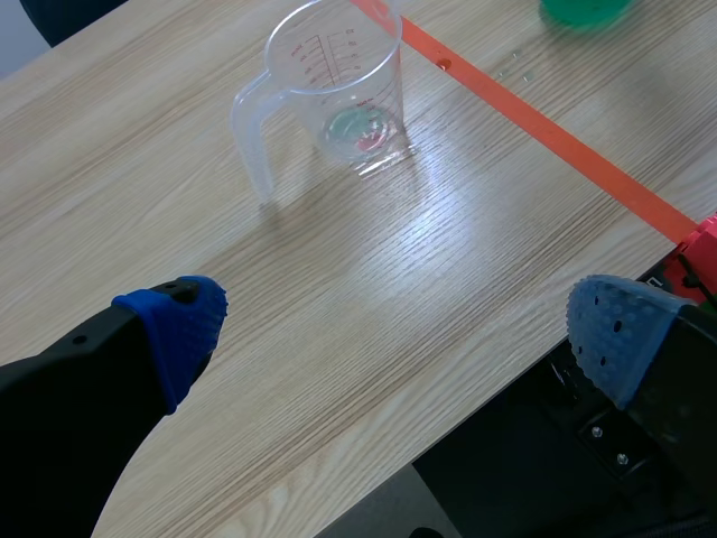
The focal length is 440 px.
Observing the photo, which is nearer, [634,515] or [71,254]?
[71,254]

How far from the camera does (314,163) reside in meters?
0.354

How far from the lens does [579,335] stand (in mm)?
104

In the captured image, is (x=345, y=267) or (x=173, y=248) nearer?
(x=345, y=267)

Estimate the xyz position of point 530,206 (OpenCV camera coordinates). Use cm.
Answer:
(11.5, -4.8, 30.0)

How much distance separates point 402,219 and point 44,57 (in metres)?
0.482

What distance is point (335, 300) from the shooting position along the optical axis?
301mm

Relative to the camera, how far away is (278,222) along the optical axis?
33.7 cm

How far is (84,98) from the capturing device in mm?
453

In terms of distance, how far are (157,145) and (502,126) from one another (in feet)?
0.991

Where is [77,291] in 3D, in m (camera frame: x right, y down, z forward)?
(-0.227, 0.012, 0.349)

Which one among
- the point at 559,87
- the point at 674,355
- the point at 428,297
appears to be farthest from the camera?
the point at 559,87

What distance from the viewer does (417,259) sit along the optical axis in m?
0.301

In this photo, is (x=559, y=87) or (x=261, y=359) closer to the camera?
(x=261, y=359)

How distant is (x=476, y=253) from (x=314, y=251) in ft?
0.374

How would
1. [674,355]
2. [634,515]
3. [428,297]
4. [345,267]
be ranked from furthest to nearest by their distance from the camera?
1. [634,515]
2. [345,267]
3. [428,297]
4. [674,355]

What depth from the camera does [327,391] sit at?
0.907ft

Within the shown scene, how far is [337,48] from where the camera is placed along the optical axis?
0.329m

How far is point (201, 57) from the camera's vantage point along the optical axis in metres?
0.442

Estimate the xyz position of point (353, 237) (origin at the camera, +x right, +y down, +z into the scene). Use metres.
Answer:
(-0.006, -0.029, 0.319)

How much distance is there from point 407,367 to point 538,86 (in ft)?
0.792

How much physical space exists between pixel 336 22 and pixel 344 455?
292mm

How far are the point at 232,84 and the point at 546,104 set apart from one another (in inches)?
11.03
